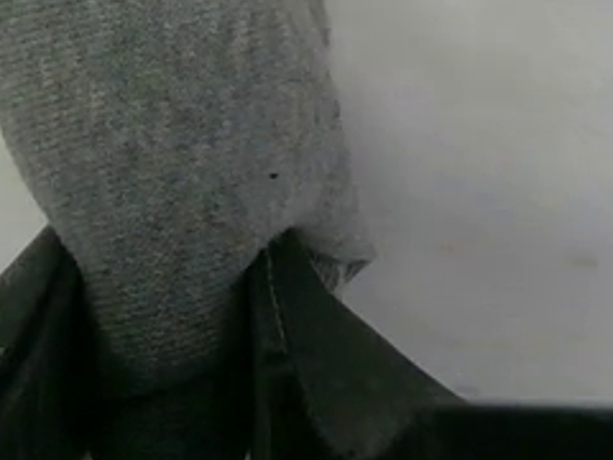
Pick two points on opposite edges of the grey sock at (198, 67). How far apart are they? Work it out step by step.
Actual span: about 4.4 cm
Endpoints: (1, 125), (325, 31)
Span in the image = sqrt((325 - 1)^2 + (125 - 31)^2) = 337 px
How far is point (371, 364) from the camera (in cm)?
8.7
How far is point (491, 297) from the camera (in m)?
0.179
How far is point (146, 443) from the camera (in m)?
0.123
